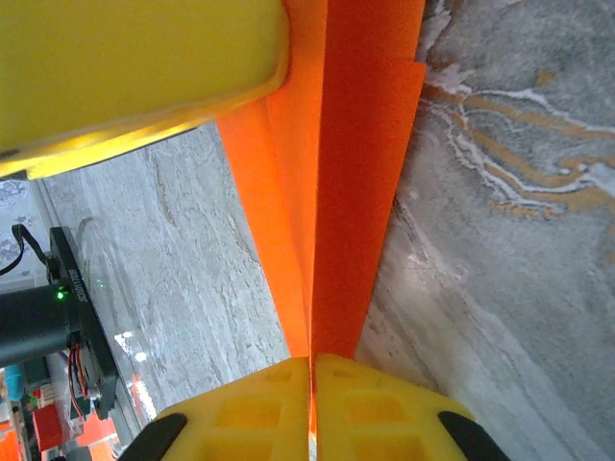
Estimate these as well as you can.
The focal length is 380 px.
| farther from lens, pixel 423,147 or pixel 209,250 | Pixel 209,250 |
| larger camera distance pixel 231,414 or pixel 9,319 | Pixel 9,319 |
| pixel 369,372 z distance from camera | 79 millimeters |
